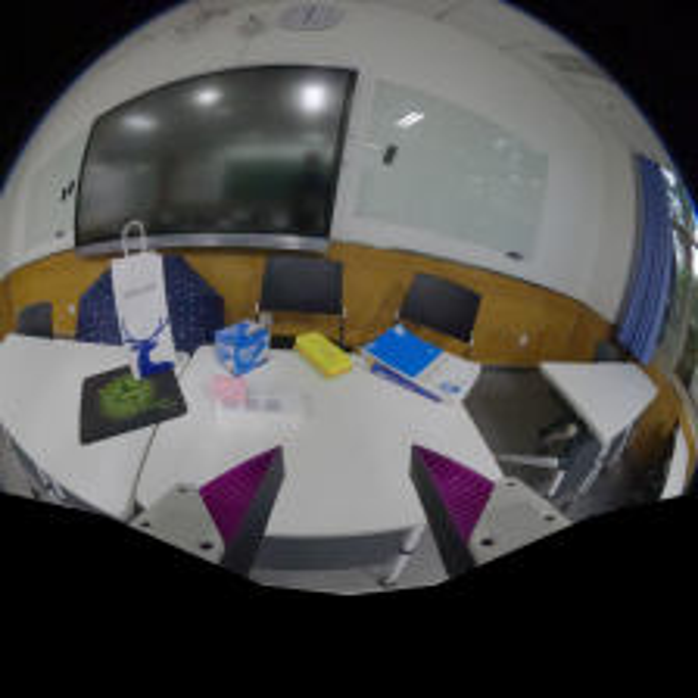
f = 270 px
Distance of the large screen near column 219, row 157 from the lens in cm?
104.1
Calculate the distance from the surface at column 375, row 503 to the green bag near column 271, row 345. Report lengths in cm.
Not in view.
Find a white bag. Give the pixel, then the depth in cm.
column 141, row 297, 45.4 cm
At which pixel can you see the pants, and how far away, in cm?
No pants in this image.
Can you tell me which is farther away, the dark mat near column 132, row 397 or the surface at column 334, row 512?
dark mat near column 132, row 397
